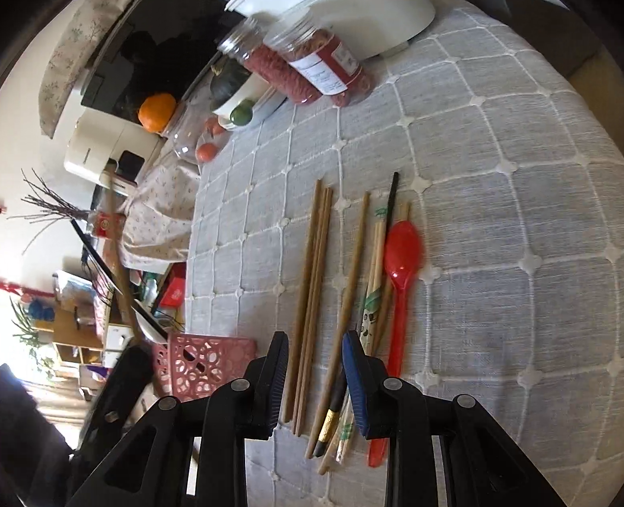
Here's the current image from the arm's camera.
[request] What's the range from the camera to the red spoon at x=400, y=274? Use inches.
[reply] I'd say 6.2 inches.
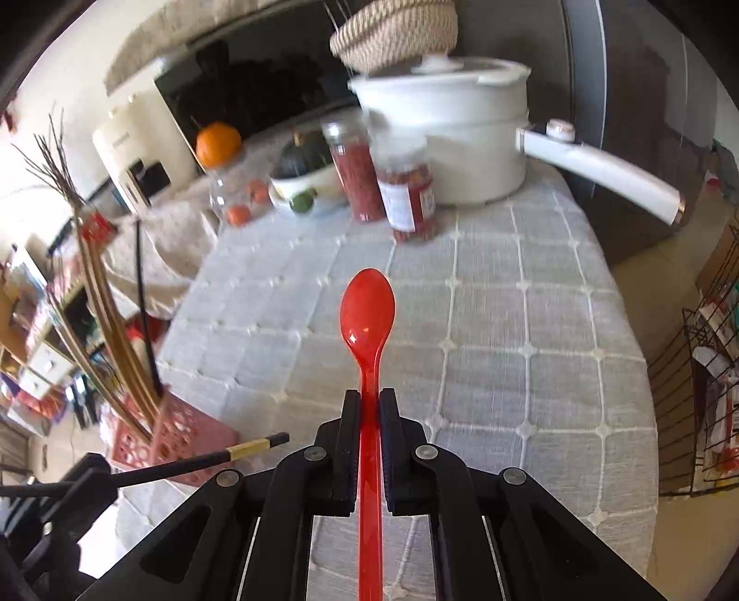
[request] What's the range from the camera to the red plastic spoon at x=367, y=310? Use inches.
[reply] I'd say 5.0 inches.
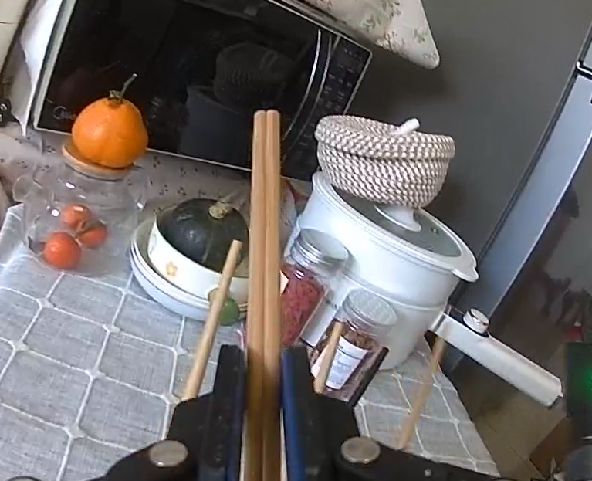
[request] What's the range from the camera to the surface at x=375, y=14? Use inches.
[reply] I'd say 24.6 inches.
